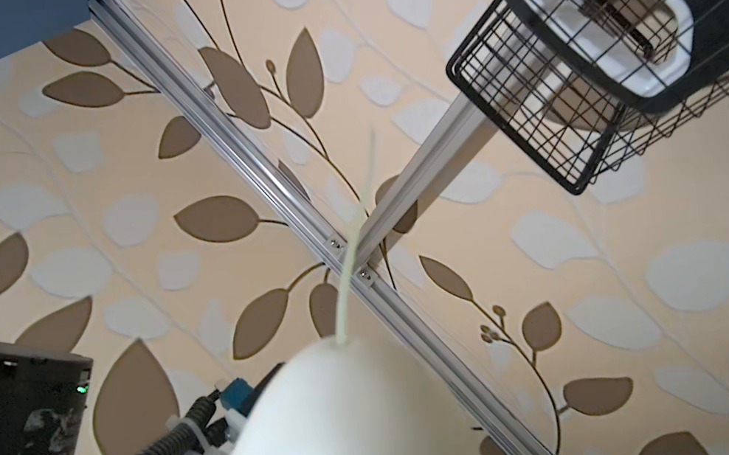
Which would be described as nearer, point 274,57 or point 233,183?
point 274,57

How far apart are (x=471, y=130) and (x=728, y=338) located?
282 mm

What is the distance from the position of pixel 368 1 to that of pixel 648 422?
515 millimetres

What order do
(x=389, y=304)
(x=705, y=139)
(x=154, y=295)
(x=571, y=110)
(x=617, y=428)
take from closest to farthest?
(x=571, y=110)
(x=705, y=139)
(x=617, y=428)
(x=154, y=295)
(x=389, y=304)

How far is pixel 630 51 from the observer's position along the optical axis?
0.724 ft

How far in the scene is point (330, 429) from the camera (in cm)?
7.1

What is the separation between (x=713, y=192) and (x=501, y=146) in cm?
17.0

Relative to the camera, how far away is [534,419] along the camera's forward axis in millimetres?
688

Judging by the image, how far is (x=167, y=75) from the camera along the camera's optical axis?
762 mm

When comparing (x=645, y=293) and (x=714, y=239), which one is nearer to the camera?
(x=714, y=239)

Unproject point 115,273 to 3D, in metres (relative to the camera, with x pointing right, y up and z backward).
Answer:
(-0.321, -0.057, -0.632)

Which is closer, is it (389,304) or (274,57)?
(274,57)

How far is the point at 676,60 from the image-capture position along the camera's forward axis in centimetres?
21.2

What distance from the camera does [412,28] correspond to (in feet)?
1.55

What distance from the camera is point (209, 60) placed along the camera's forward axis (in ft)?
2.31

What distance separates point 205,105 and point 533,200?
50.6 centimetres

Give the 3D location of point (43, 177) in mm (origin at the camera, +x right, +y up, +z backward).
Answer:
(-421, 59, -652)

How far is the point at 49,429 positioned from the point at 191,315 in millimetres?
487

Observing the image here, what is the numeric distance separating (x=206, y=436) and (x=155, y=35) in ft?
2.31

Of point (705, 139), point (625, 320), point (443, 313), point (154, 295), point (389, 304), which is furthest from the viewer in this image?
point (389, 304)

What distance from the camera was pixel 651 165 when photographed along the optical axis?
1.307ft

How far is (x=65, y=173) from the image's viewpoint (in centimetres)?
66.4

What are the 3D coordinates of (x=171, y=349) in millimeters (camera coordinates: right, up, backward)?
(-245, -147, -616)
